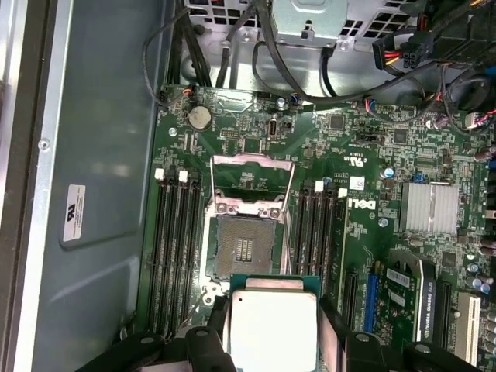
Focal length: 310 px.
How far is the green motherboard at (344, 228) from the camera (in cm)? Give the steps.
Real size ≈ 29.6 cm
Endpoints: (147, 208), (479, 243)
Apparent size = √((479 − 147)² + (243 − 208)²) = 334 px
Depth = focal length × real size ÷ apparent size = 310 × 29.6 ÷ 334 = 27.5 cm
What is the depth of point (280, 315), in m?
0.147
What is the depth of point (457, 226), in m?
0.270
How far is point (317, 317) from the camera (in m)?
0.147
